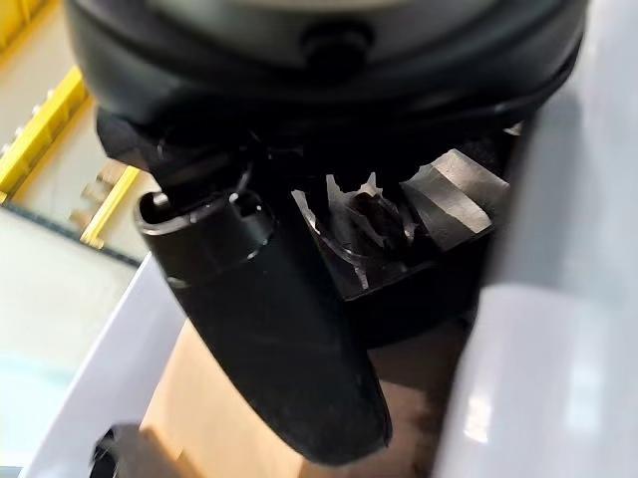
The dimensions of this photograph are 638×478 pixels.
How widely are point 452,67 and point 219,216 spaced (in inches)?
1.93

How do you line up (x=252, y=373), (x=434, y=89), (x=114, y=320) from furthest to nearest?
(x=114, y=320)
(x=252, y=373)
(x=434, y=89)

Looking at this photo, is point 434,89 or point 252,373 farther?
point 252,373

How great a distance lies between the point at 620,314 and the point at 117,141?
5.39 inches

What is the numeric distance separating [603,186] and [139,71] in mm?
130

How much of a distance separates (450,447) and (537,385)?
0.030 metres

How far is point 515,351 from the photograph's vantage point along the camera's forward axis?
86 mm

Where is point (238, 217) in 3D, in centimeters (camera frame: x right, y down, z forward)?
(-1.6, -0.6, 6.1)

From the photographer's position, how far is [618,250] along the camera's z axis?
0.090m

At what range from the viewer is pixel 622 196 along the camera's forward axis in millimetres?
94

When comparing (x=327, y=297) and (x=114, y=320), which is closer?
(x=327, y=297)

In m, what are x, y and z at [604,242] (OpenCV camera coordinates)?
(0.087, -0.002, 0.091)

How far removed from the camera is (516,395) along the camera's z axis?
82 millimetres

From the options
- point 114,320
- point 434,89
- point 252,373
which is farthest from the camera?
point 114,320

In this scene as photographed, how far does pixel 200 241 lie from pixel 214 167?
0.015m

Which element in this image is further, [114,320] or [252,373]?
[114,320]

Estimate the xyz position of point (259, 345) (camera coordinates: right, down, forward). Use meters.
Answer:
(-0.014, 0.023, 0.071)

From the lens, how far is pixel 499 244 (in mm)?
91

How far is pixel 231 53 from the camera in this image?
0.046 metres

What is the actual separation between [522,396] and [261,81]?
0.099 m

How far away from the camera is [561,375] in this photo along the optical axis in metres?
0.082

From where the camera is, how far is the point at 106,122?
6.1 centimetres

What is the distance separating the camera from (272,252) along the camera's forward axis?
6.5 centimetres
